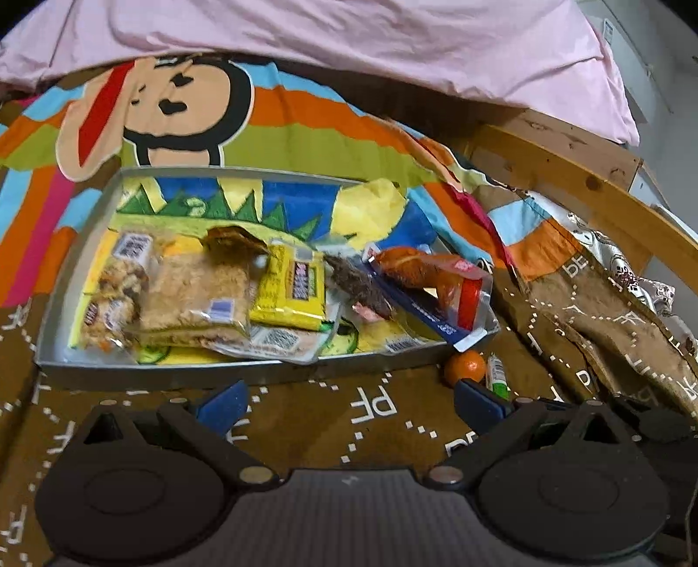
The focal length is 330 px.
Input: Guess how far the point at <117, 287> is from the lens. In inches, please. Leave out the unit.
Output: 7
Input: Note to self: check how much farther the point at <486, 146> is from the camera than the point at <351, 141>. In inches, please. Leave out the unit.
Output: 6
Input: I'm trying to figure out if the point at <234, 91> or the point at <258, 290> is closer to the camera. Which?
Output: point at <258, 290>
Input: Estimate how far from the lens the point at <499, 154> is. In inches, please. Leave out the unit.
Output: 22
